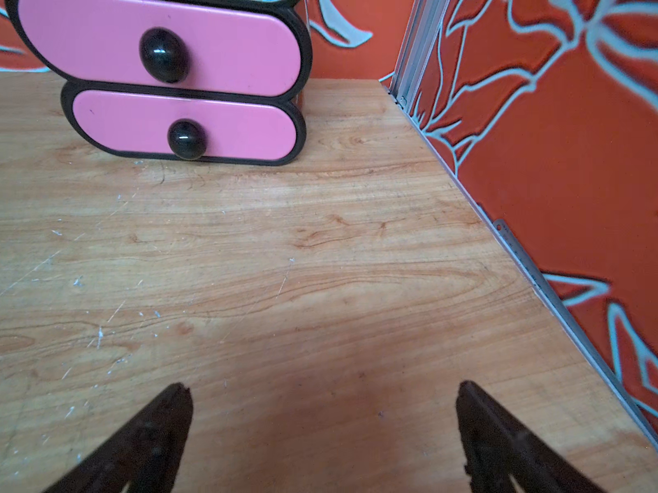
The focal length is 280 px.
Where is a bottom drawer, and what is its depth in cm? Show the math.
Pixel: (251, 130)
Opposite edges: (66, 116), (304, 137)
Apparent size = sqrt((304 - 66)^2 + (137 - 116)^2) = 239 px
Physical size ≈ 19.7 cm
Depth = focal length * physical size / apparent size = 280 * 19.7 / 239 = 23.1 cm
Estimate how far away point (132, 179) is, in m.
0.242
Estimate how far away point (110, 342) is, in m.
0.161
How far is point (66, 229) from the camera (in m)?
0.203
